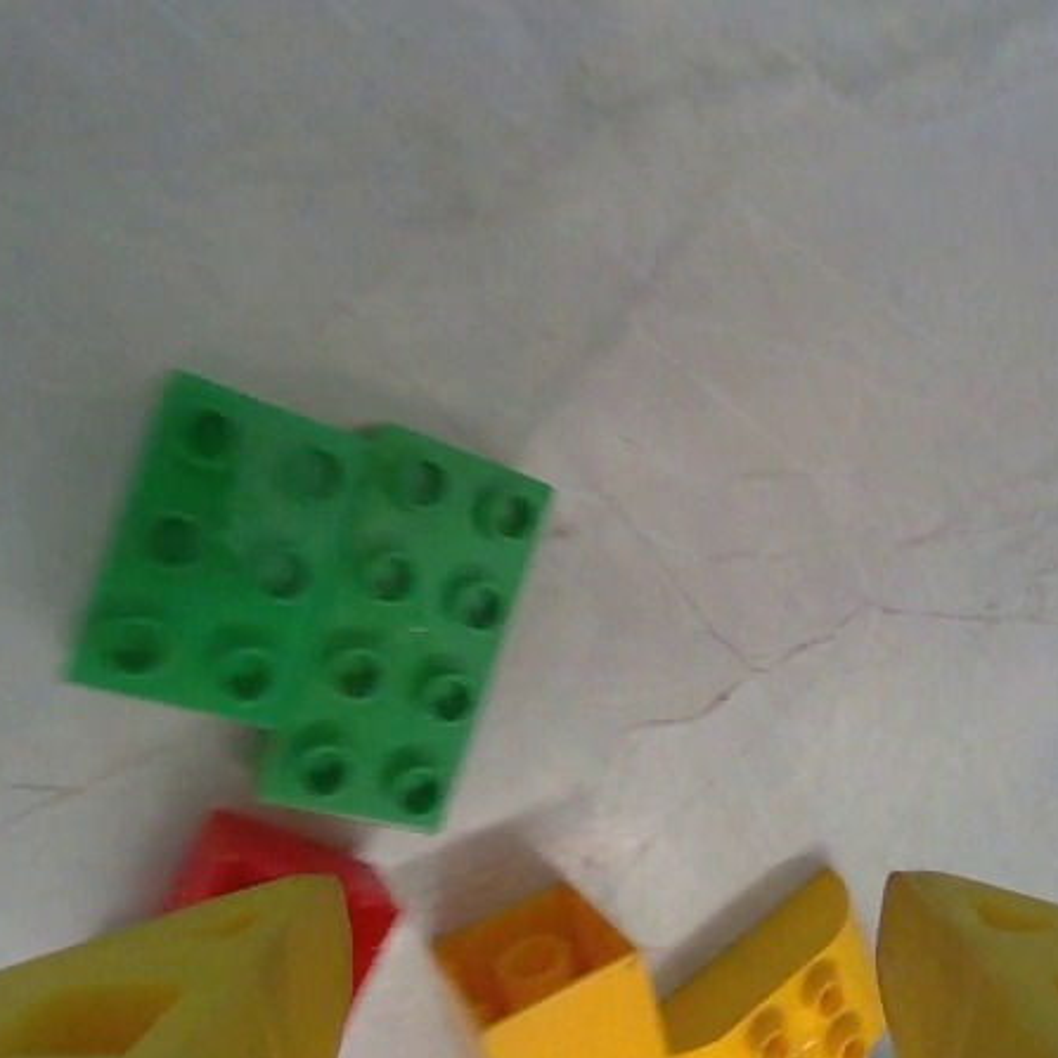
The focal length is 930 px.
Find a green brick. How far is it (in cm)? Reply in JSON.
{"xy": [441, 533], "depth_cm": 15.3}
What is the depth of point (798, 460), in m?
0.208
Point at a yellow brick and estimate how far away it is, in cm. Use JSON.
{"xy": [777, 1018], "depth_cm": 19.7}
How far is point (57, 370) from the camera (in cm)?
14.3
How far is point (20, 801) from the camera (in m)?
0.146
